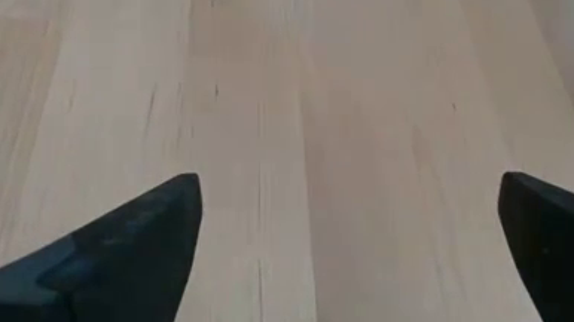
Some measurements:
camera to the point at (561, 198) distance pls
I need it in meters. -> I'd estimate 0.09 meters.
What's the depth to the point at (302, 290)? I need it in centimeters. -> Around 16 centimeters.
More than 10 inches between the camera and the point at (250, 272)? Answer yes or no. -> no
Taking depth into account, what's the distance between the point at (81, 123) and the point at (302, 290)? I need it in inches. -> Estimated: 4 inches.
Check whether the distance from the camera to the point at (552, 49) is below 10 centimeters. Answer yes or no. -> no
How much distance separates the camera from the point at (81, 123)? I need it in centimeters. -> The point at (81, 123) sits about 17 centimeters away.
